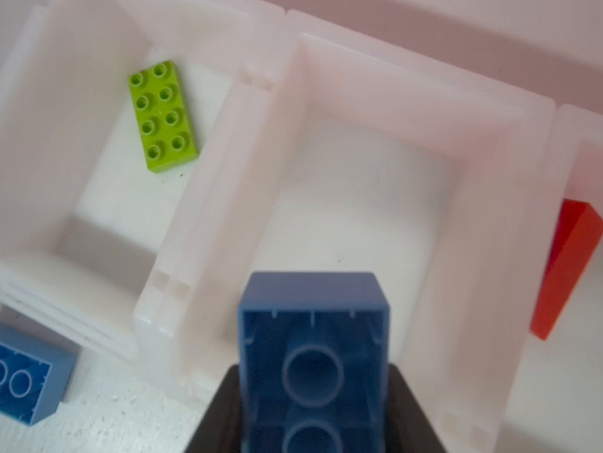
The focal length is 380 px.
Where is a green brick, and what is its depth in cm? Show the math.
Location: (163, 115)
Edge pixels: (150, 66), (175, 167)
Apparent size = √((175 − 150)² + (167 − 66)²) = 104 px
True size ≈ 6.7 cm
Distance = focal length × true size ÷ apparent size = 380 × 6.7 ÷ 104 = 24.5 cm
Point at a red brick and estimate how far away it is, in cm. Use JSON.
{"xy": [567, 267], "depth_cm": 18.2}
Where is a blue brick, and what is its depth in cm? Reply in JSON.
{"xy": [314, 349], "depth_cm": 7.4}
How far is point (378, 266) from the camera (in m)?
0.220
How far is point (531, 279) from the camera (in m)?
0.142
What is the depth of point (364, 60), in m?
0.166
